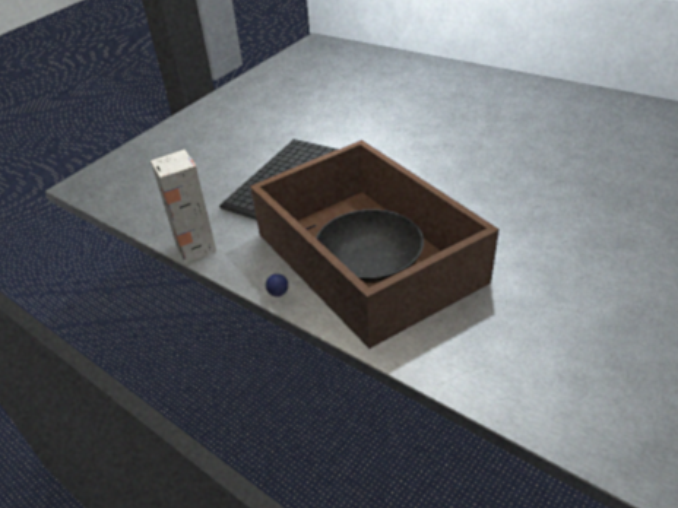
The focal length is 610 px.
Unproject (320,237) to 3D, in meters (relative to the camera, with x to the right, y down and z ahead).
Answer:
(-0.035, -0.032, 1.160)

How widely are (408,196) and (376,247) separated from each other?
114mm

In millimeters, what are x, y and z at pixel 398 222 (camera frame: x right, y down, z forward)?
(110, -59, 1189)

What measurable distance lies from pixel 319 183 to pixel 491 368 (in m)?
0.511

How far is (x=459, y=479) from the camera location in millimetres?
1675

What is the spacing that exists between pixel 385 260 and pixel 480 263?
182 mm

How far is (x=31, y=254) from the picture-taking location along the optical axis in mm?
2544

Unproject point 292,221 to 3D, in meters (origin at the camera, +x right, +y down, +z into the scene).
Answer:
(-0.082, -0.058, 1.079)

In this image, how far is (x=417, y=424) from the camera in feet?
5.950

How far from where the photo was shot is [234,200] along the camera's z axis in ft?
4.341

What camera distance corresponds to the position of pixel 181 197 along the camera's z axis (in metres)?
1.110

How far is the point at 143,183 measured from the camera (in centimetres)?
143.3

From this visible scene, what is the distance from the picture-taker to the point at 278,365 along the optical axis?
200.5cm

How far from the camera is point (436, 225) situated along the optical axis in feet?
3.778

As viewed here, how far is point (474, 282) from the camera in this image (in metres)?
1.071

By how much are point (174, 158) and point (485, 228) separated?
561 millimetres

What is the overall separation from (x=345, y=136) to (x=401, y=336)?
0.668m
